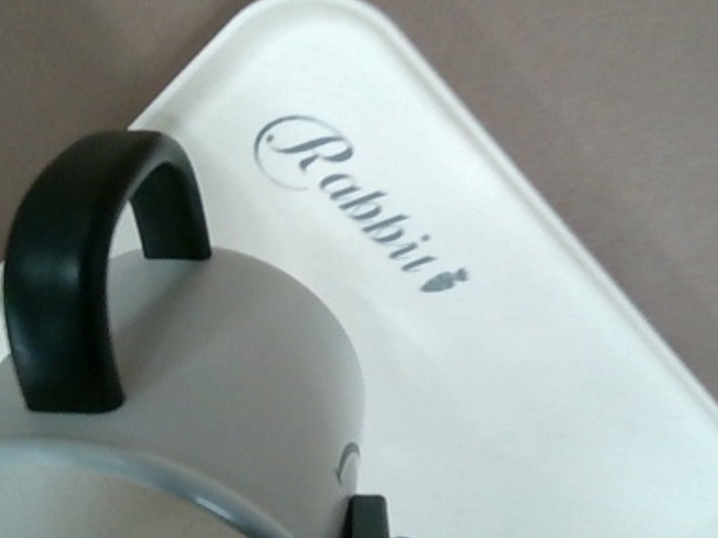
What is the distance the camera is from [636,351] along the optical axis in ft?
0.903

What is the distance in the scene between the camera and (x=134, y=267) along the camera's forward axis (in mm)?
163

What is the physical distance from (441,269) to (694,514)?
167 millimetres

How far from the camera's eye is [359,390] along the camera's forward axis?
185 millimetres

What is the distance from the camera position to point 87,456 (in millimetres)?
109

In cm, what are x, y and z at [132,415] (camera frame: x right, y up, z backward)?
(-3.6, -2.3, -11.6)

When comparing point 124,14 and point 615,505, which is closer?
point 124,14

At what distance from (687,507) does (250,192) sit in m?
0.229

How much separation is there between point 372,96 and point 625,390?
5.99 inches

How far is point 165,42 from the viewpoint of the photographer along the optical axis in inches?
9.01

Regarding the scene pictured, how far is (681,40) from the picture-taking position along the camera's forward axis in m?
0.233

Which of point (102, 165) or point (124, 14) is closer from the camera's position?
point (102, 165)

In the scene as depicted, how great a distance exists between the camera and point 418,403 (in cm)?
28.1

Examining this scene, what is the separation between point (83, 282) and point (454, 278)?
170 millimetres

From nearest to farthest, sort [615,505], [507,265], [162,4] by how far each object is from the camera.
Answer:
[162,4], [507,265], [615,505]

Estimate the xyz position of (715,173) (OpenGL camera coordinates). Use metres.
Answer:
(0.125, 0.034, -0.251)

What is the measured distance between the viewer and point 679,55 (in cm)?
23.5
